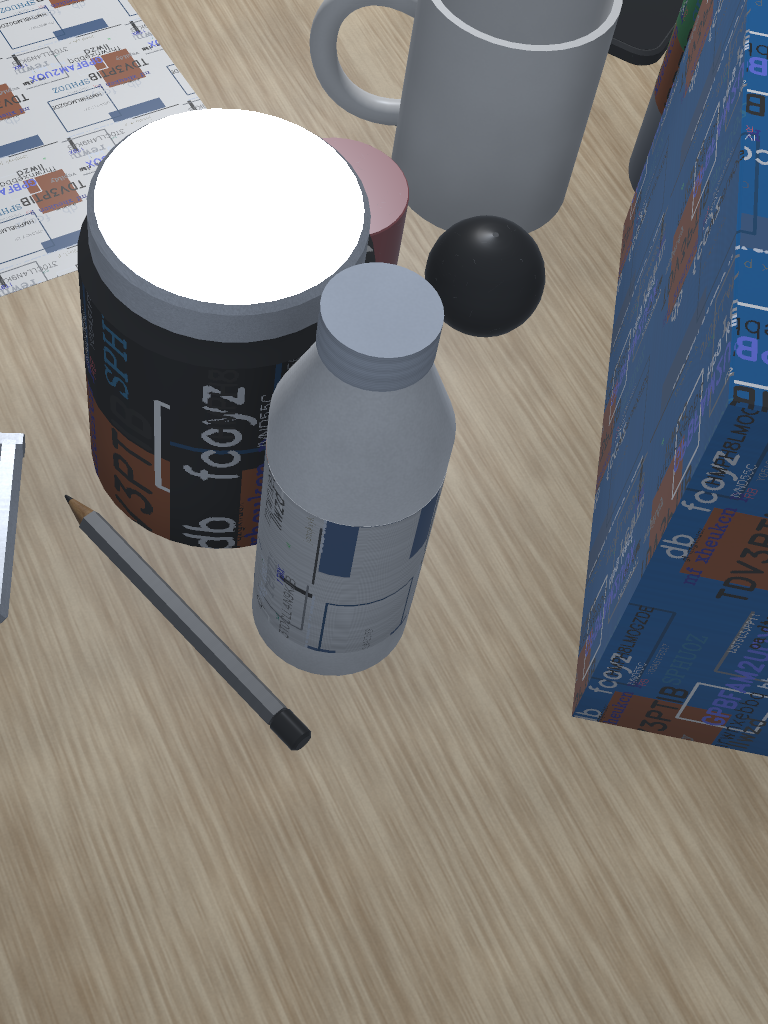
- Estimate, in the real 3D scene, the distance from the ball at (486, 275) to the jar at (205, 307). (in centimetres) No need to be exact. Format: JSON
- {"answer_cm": 15}
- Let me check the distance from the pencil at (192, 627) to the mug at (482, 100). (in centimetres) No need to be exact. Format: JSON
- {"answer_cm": 21}
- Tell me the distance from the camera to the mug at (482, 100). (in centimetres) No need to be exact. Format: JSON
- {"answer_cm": 53}
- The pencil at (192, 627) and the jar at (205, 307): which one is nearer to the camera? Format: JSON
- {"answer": "jar"}
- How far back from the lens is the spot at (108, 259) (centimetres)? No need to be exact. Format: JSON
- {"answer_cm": 40}
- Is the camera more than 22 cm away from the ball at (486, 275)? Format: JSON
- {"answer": true}
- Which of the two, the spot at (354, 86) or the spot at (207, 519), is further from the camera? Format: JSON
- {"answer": "spot at (354, 86)"}
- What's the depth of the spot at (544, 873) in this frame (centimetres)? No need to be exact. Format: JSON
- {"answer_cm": 44}
